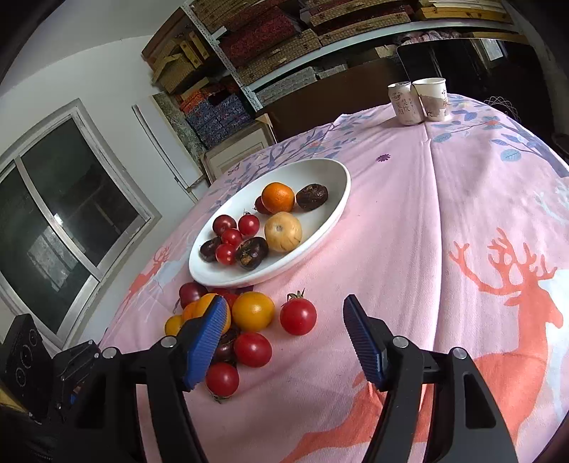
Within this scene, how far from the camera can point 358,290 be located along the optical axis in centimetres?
17.1

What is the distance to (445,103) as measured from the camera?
0.273 meters

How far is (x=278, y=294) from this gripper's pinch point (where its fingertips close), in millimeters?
89

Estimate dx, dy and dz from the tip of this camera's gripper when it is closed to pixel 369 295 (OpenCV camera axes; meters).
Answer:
(0.065, 0.005, 0.032)

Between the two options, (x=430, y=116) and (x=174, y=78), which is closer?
(x=430, y=116)

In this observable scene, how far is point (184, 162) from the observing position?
146.4cm

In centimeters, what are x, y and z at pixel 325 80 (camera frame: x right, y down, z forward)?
(21.2, -88.6, 94.1)

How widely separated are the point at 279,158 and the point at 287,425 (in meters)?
0.587

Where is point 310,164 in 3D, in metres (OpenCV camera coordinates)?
(0.039, -0.127, 0.340)

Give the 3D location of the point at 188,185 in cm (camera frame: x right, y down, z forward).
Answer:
(-74.0, -43.7, 149.8)

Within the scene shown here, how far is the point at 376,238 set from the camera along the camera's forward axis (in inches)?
7.94

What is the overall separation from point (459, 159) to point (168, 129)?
1.748 metres

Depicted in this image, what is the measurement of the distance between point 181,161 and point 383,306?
66.58 inches

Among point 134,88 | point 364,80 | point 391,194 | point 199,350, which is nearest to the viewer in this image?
point 199,350

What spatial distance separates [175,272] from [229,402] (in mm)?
300

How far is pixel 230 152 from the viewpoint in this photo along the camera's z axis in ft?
4.596

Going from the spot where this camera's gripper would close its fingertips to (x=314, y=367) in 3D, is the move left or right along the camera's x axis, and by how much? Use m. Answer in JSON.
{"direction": "right", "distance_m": 0.019}

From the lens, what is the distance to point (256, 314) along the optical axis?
177 mm

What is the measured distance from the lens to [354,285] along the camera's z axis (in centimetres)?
17.7

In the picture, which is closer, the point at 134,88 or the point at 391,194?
the point at 391,194

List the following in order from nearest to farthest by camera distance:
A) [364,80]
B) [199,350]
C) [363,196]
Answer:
[199,350], [363,196], [364,80]

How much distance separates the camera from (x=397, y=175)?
0.256m

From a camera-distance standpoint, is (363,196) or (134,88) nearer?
(363,196)

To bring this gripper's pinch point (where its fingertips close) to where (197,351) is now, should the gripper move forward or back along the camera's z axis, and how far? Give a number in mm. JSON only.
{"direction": "back", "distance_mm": 56}

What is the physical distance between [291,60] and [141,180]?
120.0 centimetres

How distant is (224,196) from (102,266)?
3.591ft

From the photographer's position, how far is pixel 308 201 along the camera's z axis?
0.272m
